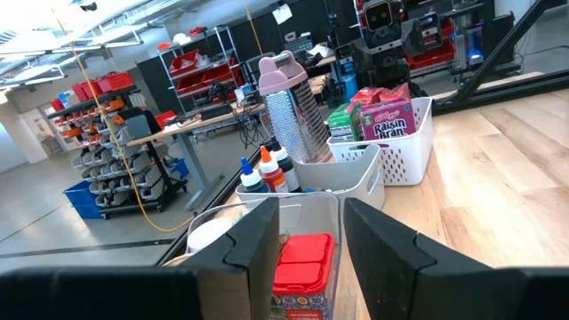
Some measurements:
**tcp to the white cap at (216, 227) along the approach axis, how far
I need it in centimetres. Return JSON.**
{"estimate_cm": 14.6}

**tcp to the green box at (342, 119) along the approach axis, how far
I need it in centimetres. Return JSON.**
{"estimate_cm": 35.3}

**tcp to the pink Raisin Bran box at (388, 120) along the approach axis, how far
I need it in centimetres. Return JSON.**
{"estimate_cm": 33.5}

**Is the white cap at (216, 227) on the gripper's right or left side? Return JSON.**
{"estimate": "left"}

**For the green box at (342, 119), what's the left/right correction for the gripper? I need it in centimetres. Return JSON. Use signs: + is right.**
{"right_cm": 7.6}

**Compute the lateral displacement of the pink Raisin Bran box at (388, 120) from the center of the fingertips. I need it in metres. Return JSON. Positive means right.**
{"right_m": 0.142}

